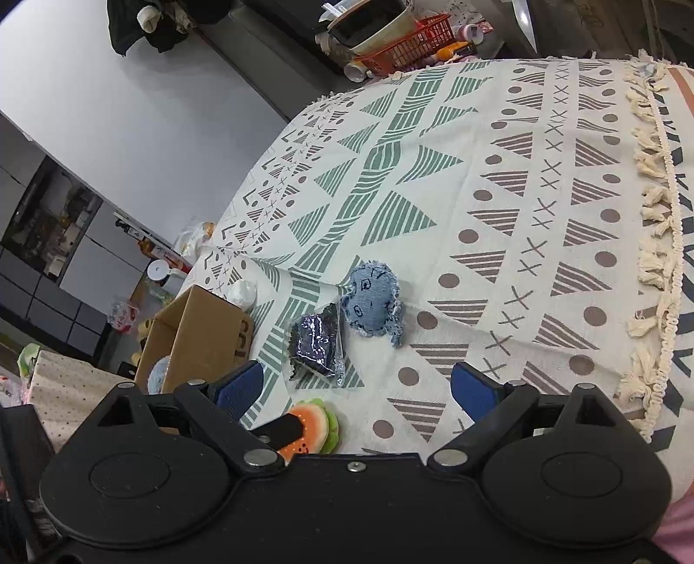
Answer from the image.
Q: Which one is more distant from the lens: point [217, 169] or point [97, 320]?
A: I think point [97, 320].
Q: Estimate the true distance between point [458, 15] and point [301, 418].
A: Estimated: 75.1 cm.
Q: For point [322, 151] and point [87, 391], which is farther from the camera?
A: Point [87, 391] is further away.
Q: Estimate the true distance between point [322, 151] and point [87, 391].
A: Looks like 89.1 cm.
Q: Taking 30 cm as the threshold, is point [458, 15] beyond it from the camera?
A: Yep
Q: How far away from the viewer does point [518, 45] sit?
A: 45.9 cm, roughly.
